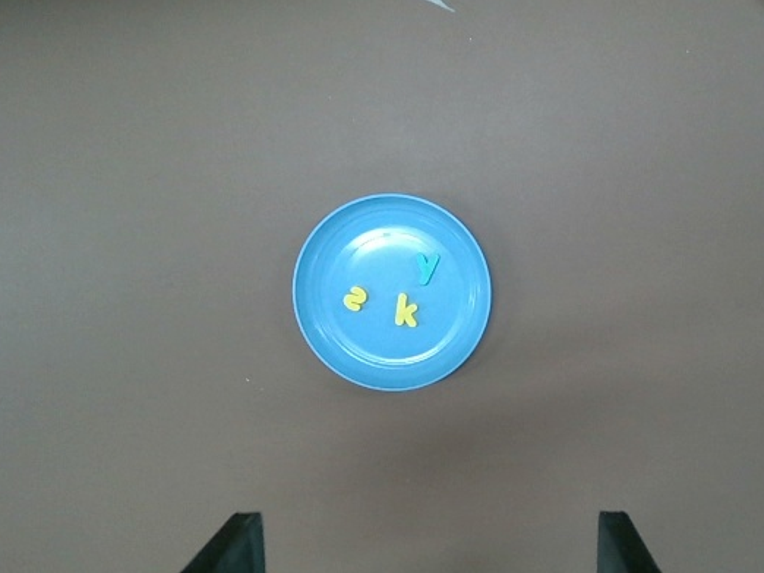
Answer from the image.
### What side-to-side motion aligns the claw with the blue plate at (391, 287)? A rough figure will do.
It comes to 7 cm left.

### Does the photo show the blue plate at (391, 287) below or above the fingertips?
The blue plate at (391, 287) appears above the fingertips in the photo.

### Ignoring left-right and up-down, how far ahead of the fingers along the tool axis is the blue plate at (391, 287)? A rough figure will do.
About 42 cm, forward only.

